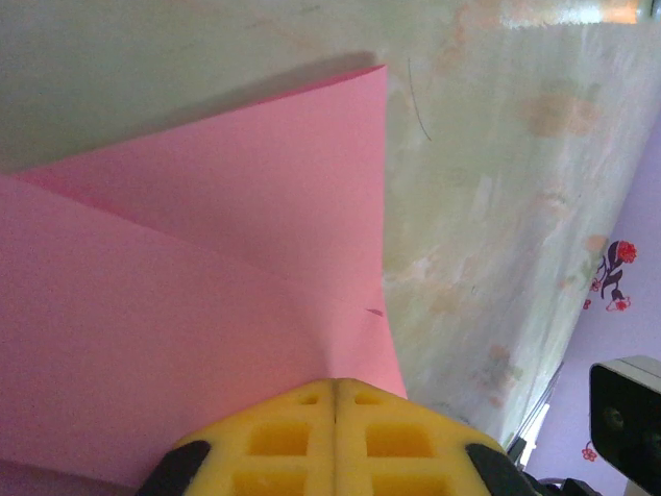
what's the real distance the paper at [205, 289] to the surface at [286, 244]
Measure in mm. Number only.
16
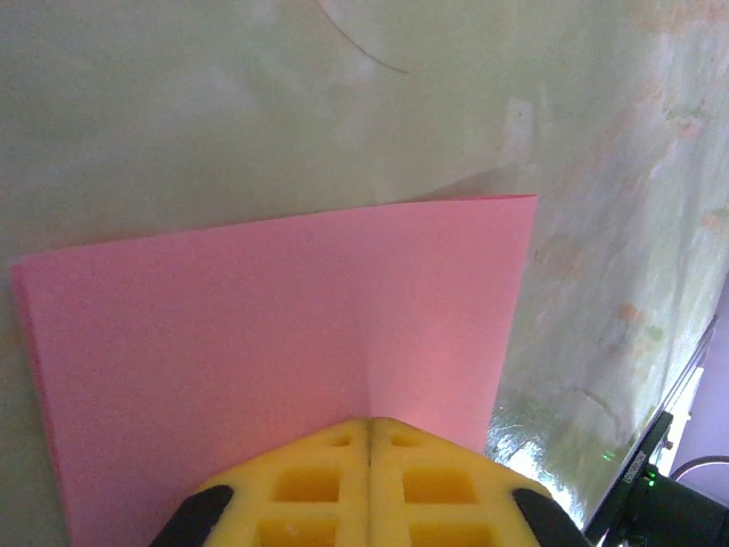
what's the real distance the surface at [330, 199] to the pink sheet at [273, 331]
Measure in mm. Number only.
22
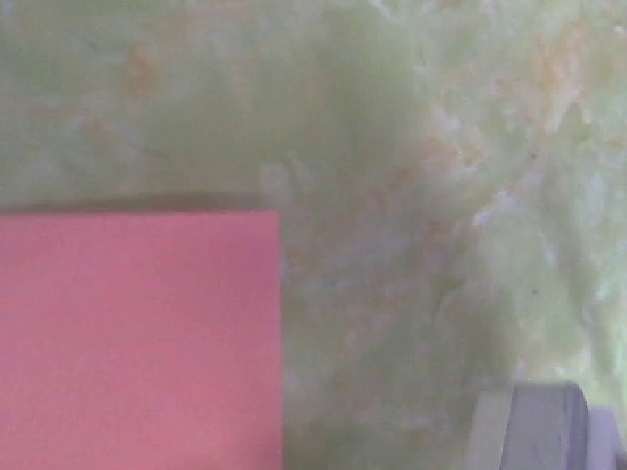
what's the real distance the surface at [306, 121] to the flat paper at [102, 404]
Measure in mm. Number only.
114
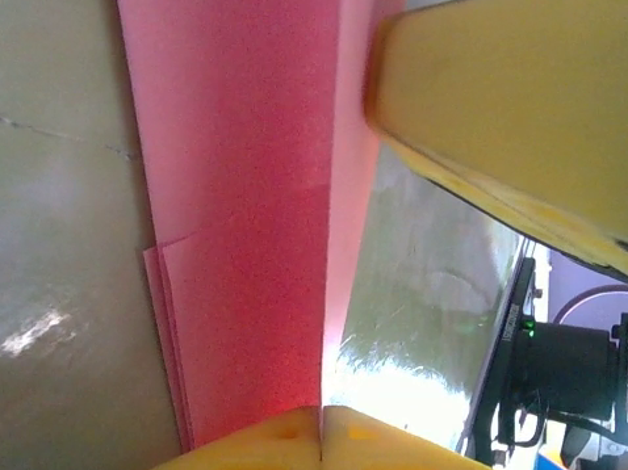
what's the real distance the paper at [251, 188] to the surface at [233, 9]
Measure in mm. Number only.
25
